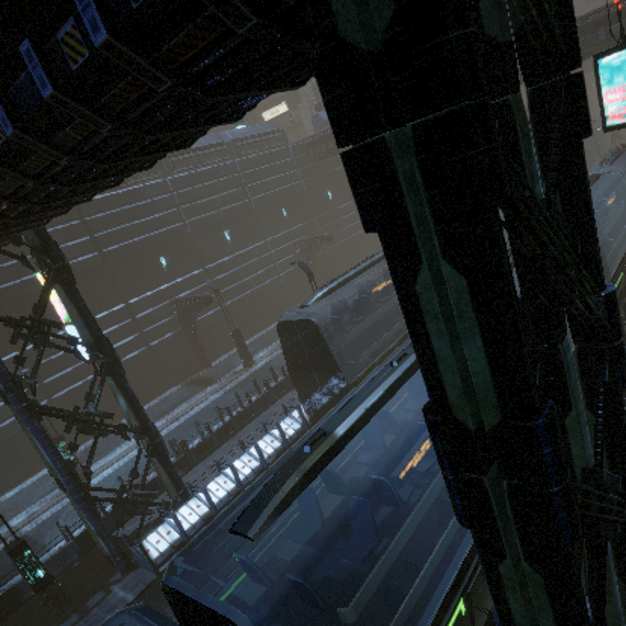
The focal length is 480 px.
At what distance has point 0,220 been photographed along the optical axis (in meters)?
10.1

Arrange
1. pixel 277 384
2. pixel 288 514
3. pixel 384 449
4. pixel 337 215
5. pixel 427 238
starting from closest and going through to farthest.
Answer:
pixel 427 238 < pixel 384 449 < pixel 288 514 < pixel 277 384 < pixel 337 215

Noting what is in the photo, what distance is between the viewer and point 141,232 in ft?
101

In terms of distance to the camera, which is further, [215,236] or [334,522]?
[215,236]

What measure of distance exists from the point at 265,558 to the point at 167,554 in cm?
814

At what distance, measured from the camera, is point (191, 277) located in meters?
32.8

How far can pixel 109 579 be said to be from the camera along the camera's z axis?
48.8 feet

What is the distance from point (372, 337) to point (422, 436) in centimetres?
1322

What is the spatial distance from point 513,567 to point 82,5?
6.58 m

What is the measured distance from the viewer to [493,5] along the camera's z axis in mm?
4936

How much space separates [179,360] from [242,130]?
18.2 meters

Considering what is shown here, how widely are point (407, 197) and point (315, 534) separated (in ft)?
21.4

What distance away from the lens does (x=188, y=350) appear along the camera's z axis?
32.3m

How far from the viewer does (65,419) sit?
14.0 meters

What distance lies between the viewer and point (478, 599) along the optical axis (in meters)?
8.57

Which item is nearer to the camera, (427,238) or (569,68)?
(427,238)

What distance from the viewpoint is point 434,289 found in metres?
3.69

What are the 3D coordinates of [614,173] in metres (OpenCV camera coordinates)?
(14.12, -6.49, 21.93)

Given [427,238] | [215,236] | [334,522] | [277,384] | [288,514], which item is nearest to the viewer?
[427,238]

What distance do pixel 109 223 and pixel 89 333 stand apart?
16.3 m

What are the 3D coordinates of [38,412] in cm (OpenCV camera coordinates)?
(-737, 273, 1363)

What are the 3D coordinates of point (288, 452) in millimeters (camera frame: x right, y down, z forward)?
(-892, 5328, 18130)

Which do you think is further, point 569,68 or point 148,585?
point 148,585
